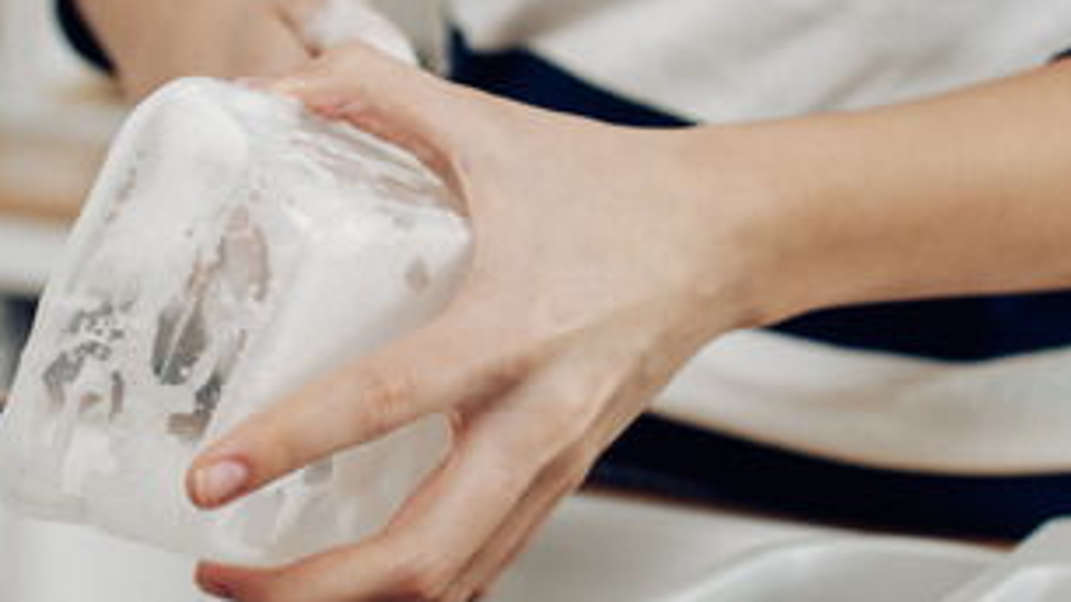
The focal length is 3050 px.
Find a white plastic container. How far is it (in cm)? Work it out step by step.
Position in the image: (225, 323)
Opposite edges: (92, 523), (355, 131)
Apparent size = √((355 − 92)² + (523 − 131)²) = 472 px
Real size ≈ 10.5 cm
Depth = focal length × real size ÷ apparent size = 3050 × 10.5 ÷ 472 = 67.8 cm
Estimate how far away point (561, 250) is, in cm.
66.7
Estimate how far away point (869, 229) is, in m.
0.752
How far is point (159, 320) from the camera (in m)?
0.679
